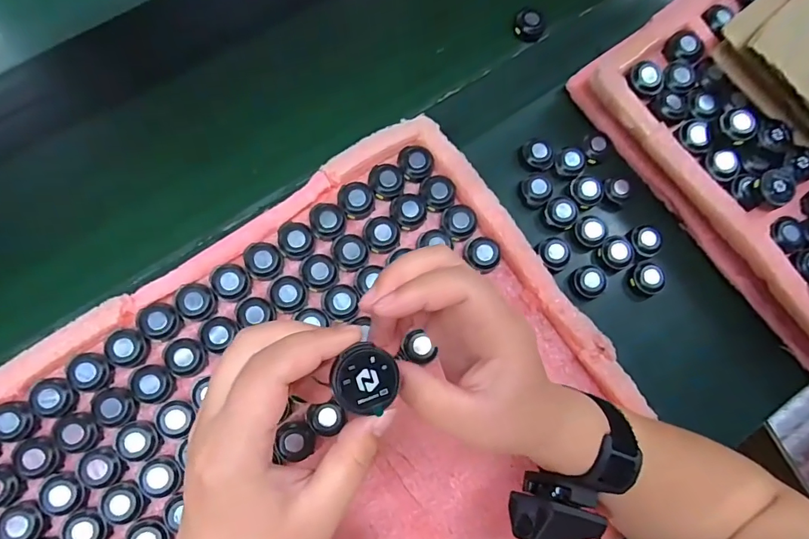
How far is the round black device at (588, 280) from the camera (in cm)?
39.2
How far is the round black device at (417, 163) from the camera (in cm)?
38.2
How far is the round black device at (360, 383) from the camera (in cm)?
19.3
